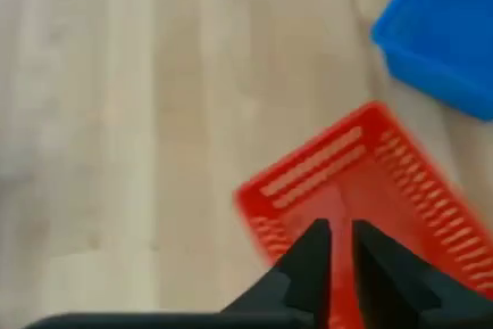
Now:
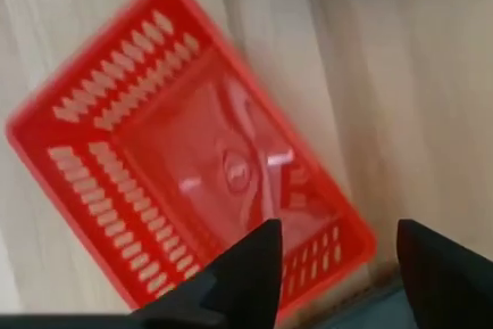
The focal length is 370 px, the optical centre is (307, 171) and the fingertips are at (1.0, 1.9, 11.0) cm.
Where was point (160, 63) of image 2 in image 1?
[339, 160]
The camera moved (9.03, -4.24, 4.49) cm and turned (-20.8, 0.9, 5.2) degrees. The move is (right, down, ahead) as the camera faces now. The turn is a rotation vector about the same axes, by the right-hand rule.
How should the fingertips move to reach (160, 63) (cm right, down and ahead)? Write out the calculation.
Match in image 1: (339, 160)
Lens distortion: small
Corrected for the turn = (339, 160) rotated by (20.8, -0.9, -5.2) degrees = (328, 15)
Disparity in x = 328 - 160 = 168 px
Pixels from centre = 328 - 307 = 21 px
Depth = (focal length · move right - pixels from centre · move ahead) / disparity = (370 · 9.03 - 21 · 4.49) / 168 = (3341.1 - 94.29) / 168 = 3246.81 / 168 = 19.3 cm
Right of the camera = (x - centre x) · depth / focal length = (160 - 307) · 19.3 / 370 = -7.7 cm
Down from the camera = (y - centre y) · depth / focal length = (63 - 171) · 19.3 / 370 = -5.6 cm
Offset = (right, down, depth) - fingertips = (-7.7, -5.6, 19.3) - (1.0, 1.9, 11.0) = (-8.7, -7.5, 8.3) cm
Is that point where the fingertips would close? no
